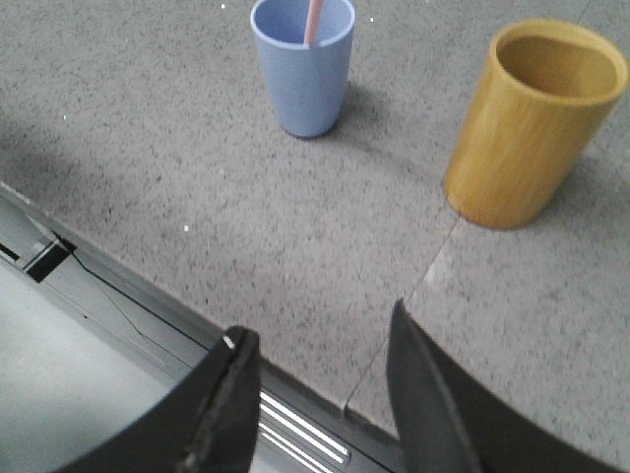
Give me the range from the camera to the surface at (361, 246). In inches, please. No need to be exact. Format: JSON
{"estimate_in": 15}
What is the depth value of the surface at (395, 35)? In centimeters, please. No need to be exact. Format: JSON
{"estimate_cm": 52}
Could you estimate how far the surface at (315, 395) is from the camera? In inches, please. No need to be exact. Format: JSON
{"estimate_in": 12}
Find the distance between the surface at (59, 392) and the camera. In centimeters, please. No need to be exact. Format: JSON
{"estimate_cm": 111}
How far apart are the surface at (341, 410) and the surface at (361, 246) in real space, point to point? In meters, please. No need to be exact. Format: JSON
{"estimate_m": 0.12}
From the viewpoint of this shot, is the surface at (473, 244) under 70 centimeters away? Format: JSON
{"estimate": true}
